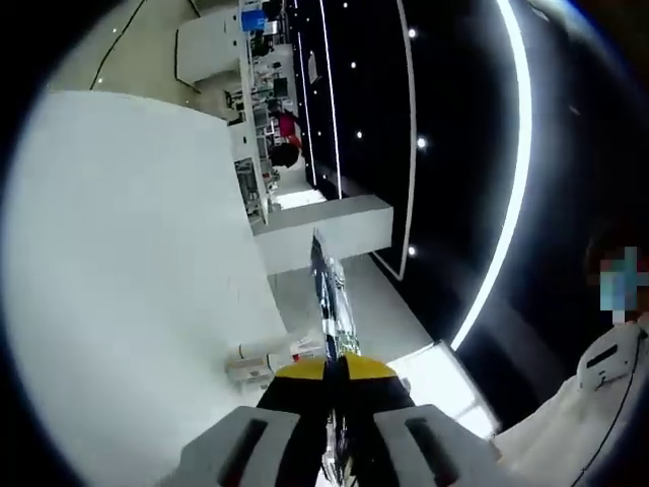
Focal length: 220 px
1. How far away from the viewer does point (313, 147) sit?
Depth: 5.18 metres.
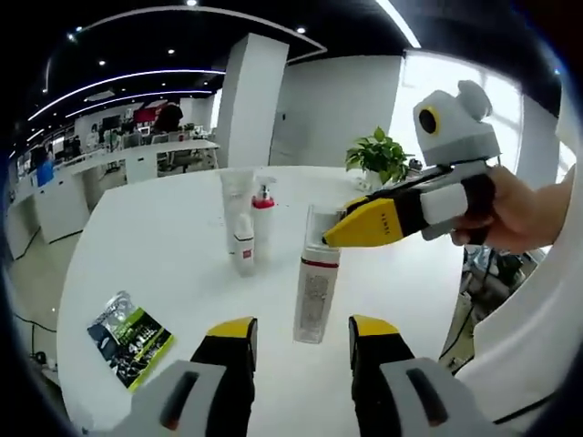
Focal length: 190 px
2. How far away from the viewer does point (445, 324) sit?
Depth: 0.28 metres.
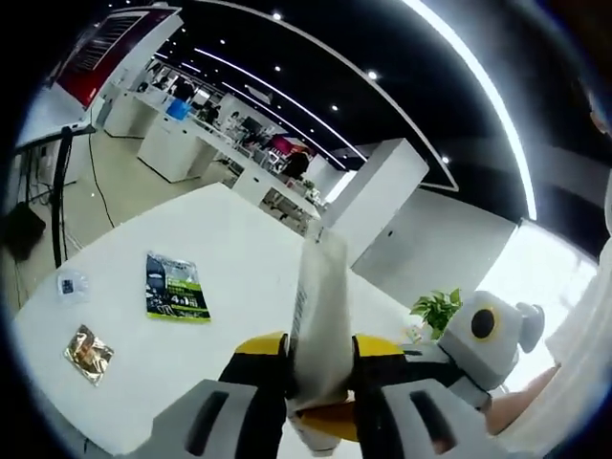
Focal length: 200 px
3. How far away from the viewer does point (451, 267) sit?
Depth: 2.35 metres.
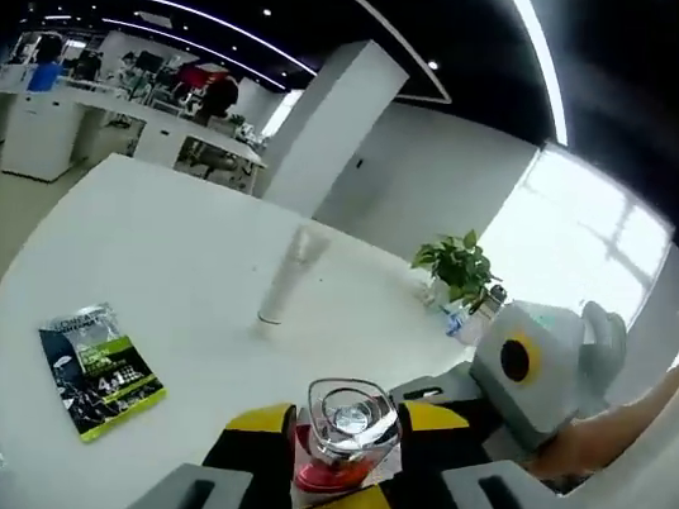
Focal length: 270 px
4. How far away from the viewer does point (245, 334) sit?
Depth: 0.37 metres.
